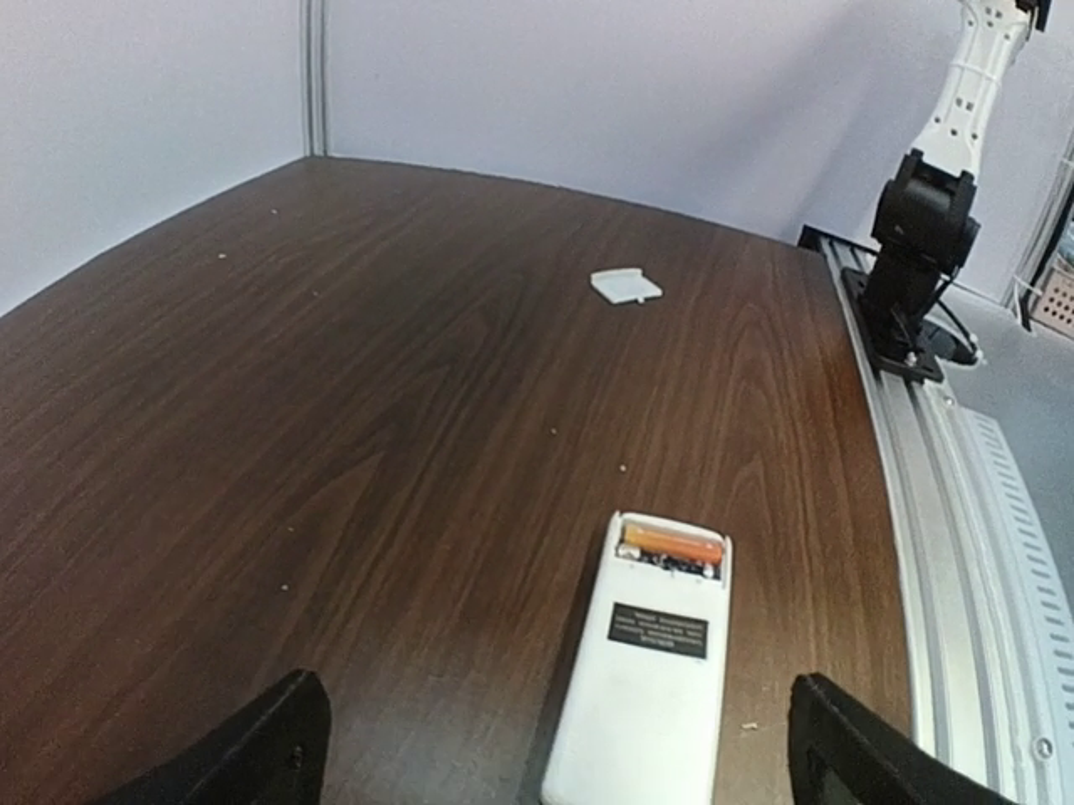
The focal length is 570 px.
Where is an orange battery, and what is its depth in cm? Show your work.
Pixel: (672, 545)
Endpoints: (622, 534), (723, 555)
Apparent span = √((723 - 622)² + (555 - 534)²) = 103 px
Actual span ≈ 4.4 cm
Depth = focal length · actual span / apparent span = 570 · 4.4 / 103 = 24.3 cm
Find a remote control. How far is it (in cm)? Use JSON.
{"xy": [646, 696], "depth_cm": 17.3}
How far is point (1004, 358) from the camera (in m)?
0.452
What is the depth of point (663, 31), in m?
0.540
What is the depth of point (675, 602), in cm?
20.4
